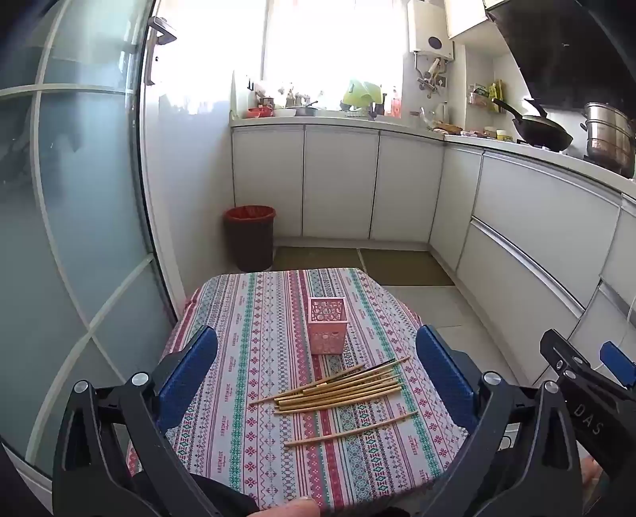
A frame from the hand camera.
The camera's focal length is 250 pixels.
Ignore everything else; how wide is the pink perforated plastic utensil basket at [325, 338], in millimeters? 74
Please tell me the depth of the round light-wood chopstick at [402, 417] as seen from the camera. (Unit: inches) 13.9
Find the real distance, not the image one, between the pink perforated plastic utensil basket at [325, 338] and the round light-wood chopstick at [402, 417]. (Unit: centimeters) 21.8
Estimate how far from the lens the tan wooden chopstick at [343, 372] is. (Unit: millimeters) 447
